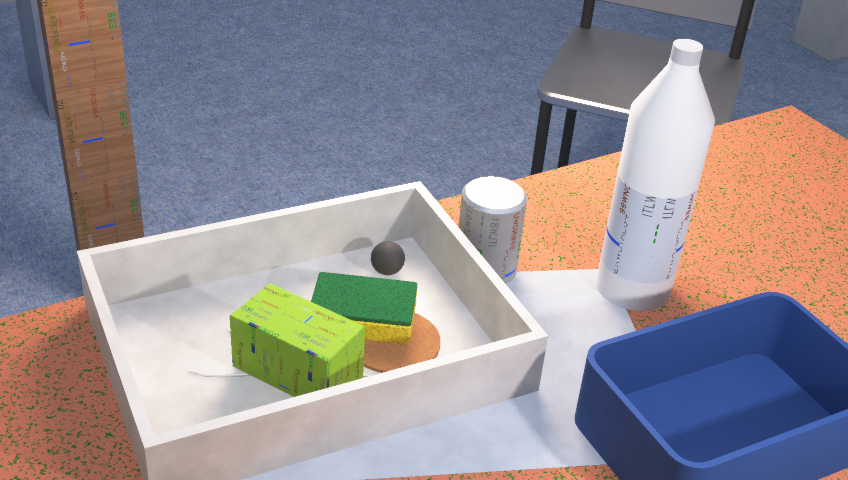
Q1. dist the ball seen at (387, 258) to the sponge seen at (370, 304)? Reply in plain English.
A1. Around 90 millimetres.

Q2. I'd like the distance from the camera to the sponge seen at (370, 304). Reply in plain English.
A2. The camera is 1133 millimetres from the sponge seen at (370, 304).

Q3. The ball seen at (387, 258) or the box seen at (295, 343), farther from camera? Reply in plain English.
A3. The ball lies farther out.

